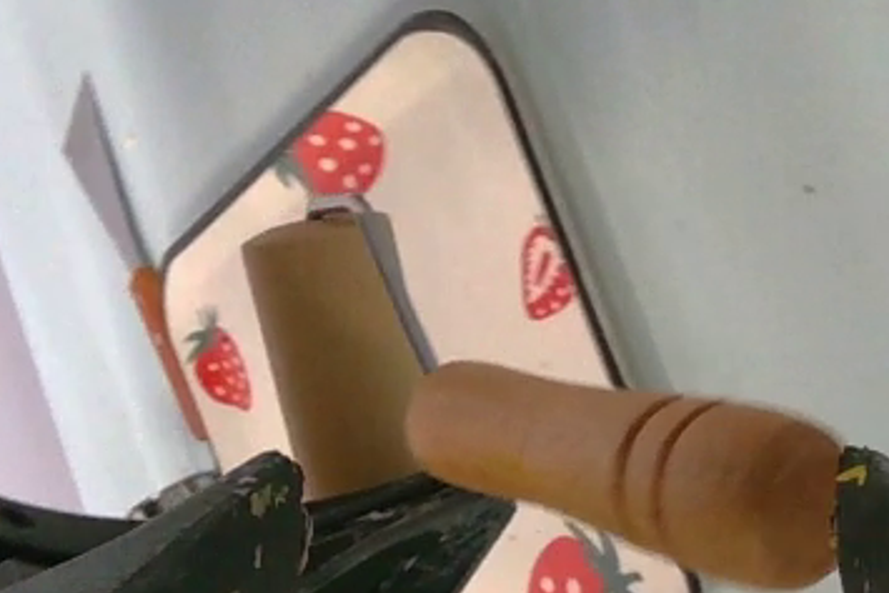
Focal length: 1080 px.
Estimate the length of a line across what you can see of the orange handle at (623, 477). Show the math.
Actual span ≈ 2.5 cm
Endpoints: (612, 532), (641, 390)
Apparent span = √((641 - 612)² + (532 - 390)²) = 145 px
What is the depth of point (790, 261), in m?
0.326
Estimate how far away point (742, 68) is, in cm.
32.0
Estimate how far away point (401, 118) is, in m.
0.445
